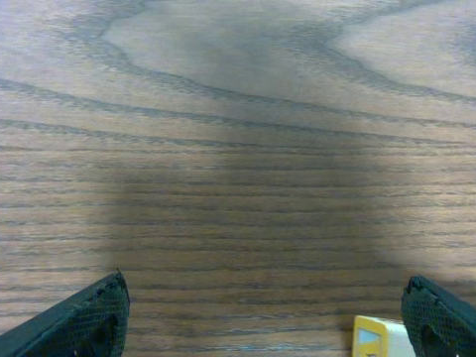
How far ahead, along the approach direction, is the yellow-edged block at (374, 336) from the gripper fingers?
0.6 centimeters
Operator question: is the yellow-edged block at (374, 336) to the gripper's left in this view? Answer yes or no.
No
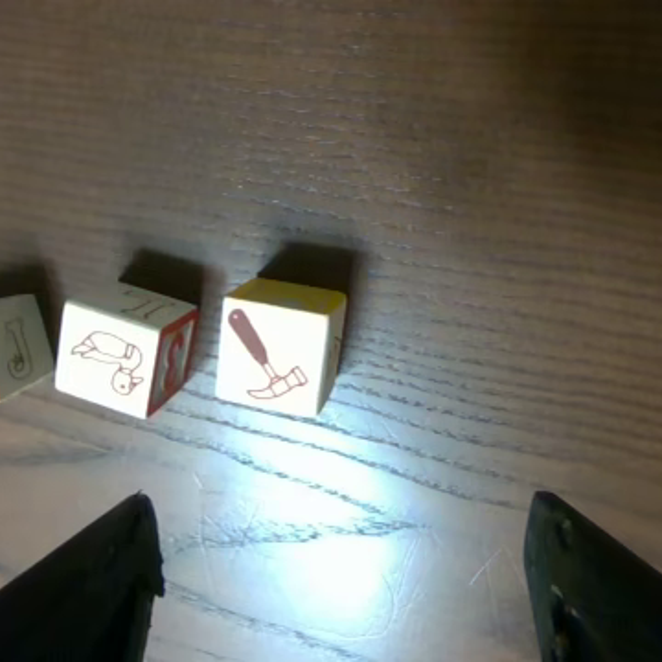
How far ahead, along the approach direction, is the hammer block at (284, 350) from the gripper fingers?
7.3 centimeters
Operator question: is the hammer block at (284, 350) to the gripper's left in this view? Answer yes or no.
Yes
